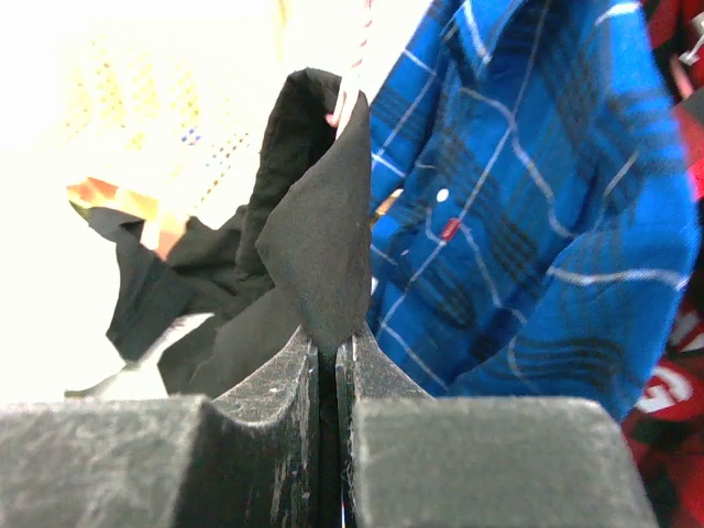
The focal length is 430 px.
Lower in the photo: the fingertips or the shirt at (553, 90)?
the fingertips
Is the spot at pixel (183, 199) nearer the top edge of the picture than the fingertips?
yes
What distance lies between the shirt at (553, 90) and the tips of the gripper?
approximately 0.211 m
